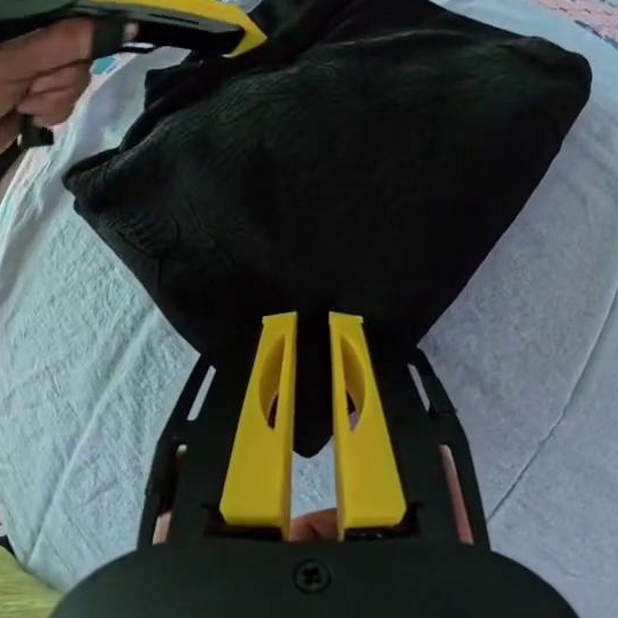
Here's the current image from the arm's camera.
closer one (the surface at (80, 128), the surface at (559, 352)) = The surface at (559, 352)
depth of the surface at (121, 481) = 235 mm
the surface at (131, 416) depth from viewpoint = 246 mm
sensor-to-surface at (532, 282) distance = 215 mm
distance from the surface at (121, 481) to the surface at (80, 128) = 417 mm
